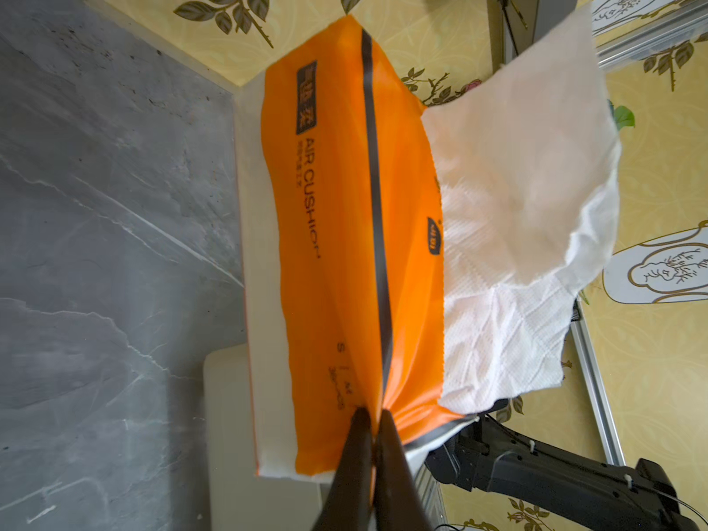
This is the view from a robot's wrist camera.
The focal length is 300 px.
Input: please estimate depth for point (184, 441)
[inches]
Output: 10.9 in
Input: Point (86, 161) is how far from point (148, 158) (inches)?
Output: 2.1 in
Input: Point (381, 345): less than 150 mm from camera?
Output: yes
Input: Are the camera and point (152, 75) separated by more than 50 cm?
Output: no
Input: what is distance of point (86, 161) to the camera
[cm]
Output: 26.0 cm
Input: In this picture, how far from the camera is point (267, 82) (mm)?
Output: 115 mm
